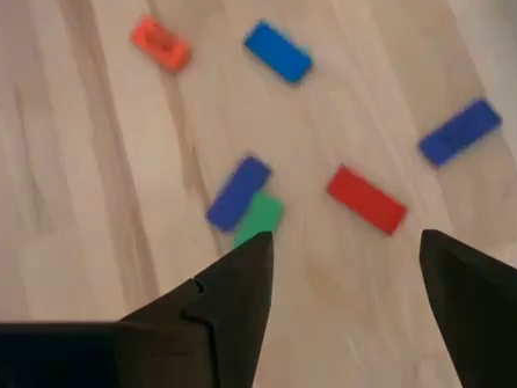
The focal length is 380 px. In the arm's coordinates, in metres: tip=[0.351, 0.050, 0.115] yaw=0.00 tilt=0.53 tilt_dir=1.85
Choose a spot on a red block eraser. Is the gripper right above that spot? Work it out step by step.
Red block eraser: pixel (381, 210)
Going straight down, the gripper lands at: (359, 241)
Offset right in the image ≈ 0.014 m
Offset up in the image ≈ 0.018 m
Image right, in the arm's axes = (cos(yaw), sin(yaw)) = (cos(0.00), sin(0.00)) = (1.000, 0.000)
Image up, in the arm's axes = (-sin(yaw), cos(yaw)) = (0.000, 1.000)
Move = offset right * image right + offset up * image up = 0.014 * (1.000, 0.000) + 0.018 * (0.000, 1.000) = (0.014, 0.018) m
Goal = tip + move = (0.351, 0.050) + (0.014, 0.018) = (0.365, 0.068) m
Distance to move = sqrt(0.014^2 + 0.018^2) = 0.023 m
Lined up (within 0.02 m)? 0.023 >= 0.02, so no
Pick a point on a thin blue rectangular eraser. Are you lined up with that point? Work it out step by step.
Thin blue rectangular eraser: pixel (286, 58)
Going straight down, the gripper lands at: (359, 241)
Offset right in the image ≈ -0.044 m
Offset up in the image ≈ 0.117 m
Image right, in the arm's axes = (cos(yaw), sin(yaw)) = (cos(0.00), sin(0.00)) = (1.000, 0.000)
Image up, in the arm's axes = (-sin(yaw), cos(yaw)) = (0.000, 1.000)
Move = offset right * image right + offset up * image up = -0.044 * (1.000, 0.000) + 0.117 * (0.000, 1.000) = (-0.044, 0.117) m
Goal = tip + move = (0.351, 0.050) + (-0.044, 0.117) = (0.307, 0.167) m
Distance to move = sqrt((-0.044)^2 + 0.117^2) = 0.125 m
Lined up (within 0.02 m)? 0.125 >= 0.02, so no
